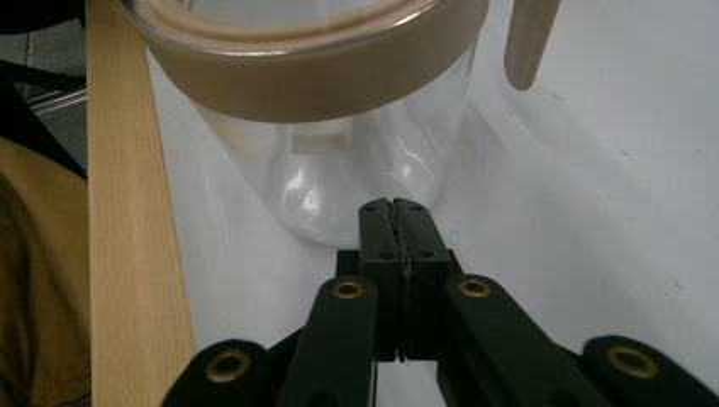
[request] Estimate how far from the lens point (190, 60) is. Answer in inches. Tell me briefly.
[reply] Its depth is about 2.7 inches.
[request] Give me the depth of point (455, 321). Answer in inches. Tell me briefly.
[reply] About 2.5 inches.
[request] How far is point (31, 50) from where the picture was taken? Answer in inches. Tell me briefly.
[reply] About 50.3 inches from the camera.
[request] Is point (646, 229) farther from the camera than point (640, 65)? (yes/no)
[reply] No
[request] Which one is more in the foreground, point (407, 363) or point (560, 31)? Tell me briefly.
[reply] That would be point (407, 363).
